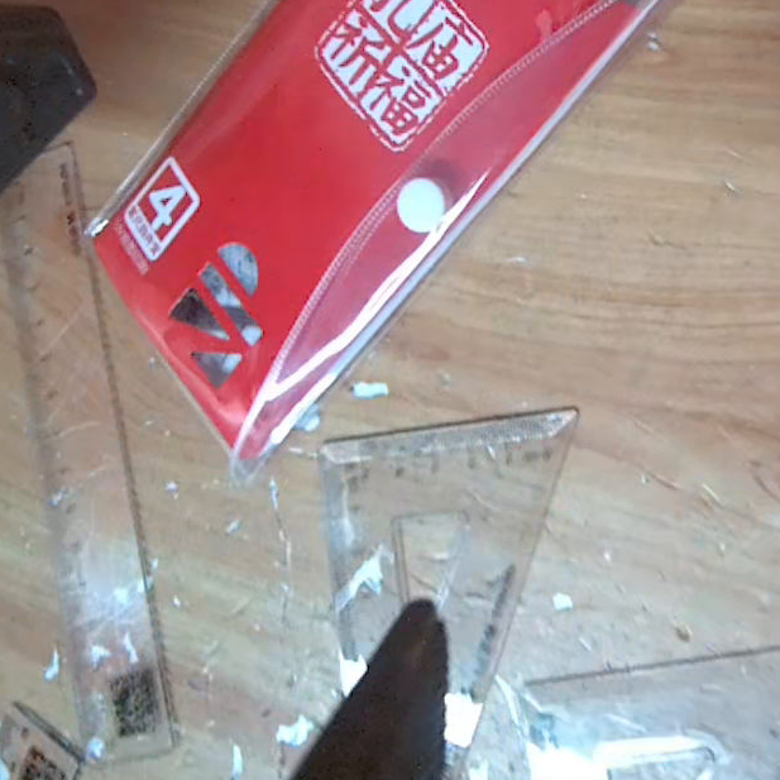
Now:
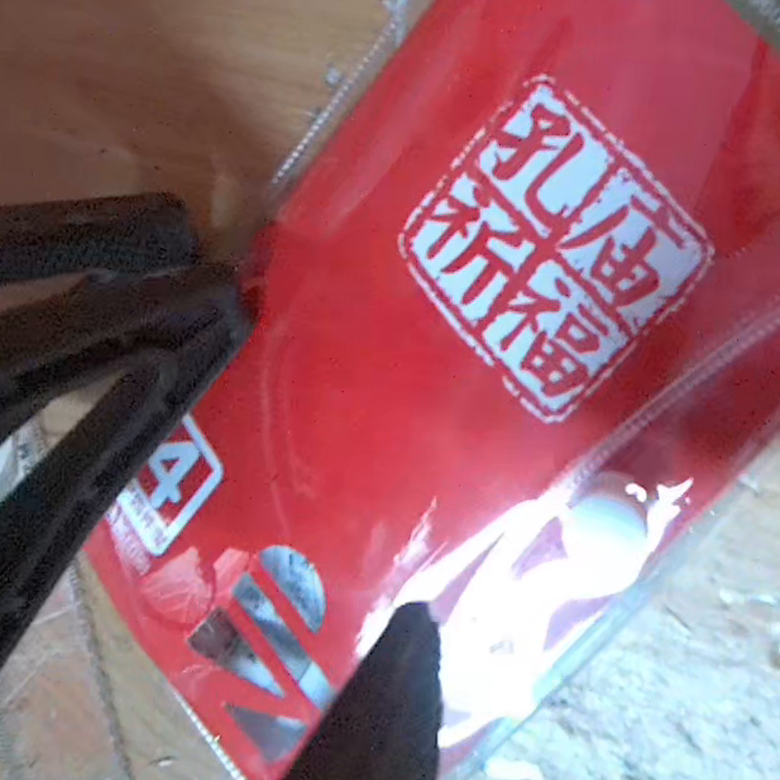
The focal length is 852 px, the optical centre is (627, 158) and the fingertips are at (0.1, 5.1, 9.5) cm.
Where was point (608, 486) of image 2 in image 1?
[426, 186]
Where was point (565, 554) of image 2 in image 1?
[402, 228]
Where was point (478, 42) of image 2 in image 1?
out of view
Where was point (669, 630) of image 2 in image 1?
[465, 285]
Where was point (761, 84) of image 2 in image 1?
out of view
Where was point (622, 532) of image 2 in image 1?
[434, 212]
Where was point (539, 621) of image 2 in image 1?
[386, 272]
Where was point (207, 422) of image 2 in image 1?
[191, 171]
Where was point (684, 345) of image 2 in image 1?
[470, 101]
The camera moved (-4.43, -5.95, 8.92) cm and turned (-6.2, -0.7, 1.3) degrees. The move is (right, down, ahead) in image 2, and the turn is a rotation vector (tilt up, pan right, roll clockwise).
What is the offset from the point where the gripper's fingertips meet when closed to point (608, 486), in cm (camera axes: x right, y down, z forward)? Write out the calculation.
Match in image 1: (426, 186)
Lens distortion: small
Corrected for the turn = (426, 186) rotated by (6.2, 0.7, -1.3) degrees = (436, 98)
Shift in y = 98 − 486 = -388 px
Pixels from centre = 98 − 158 = -60 px
Depth = (focal length × move down − pixels from centre × move ahead) ÷ shift = (852 × (-5.95) − (-60) × 8.92) ÷ (-388) = (-5069.4 − (-535.2)) ÷ (-388) = -4534.2 ÷ (-388) = 11.7 cm
Right of the camera ≈ -0.3 cm
Down from the camera ≈ 4.2 cm
From the fingertips = (right, down, depth) − fingertips = (-0.3, 4.2, 11.7) − (0.1, 5.1, 9.5) = (-0.4, -0.9, 2.2) cm
Would closing now pinch that exact spot? no
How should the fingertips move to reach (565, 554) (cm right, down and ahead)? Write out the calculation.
Match in image 1: (402, 228)
Lens distortion: small
Corrected for the turn = (402, 228) rotated by (6.2, 0.7, -1.3) degrees = (414, 141)
Shift in y = 141 − 554 = -413 px
Pixels from centre = 141 − 158 = -17 px
Depth = (focal length × move down − pixels from centre × move ahead) ÷ shift = (852 × (-5.95) − (-17) × 8.92) ÷ (-413) = (-5069.4 − (-151.64)) ÷ (-413) = -4917.76 ÷ (-413) = 11.9 cm
Right of the camera ≈ -0.9 cm
Down from the camera ≈ 5.2 cm
From the fingertips = (right, down, depth) − fingertips = (-0.9, 5.2, 11.9) − (0.1, 5.1, 9.5) = (-1.0, 0.1, 2.4) cm
Would closing now pinch that exact spot? no
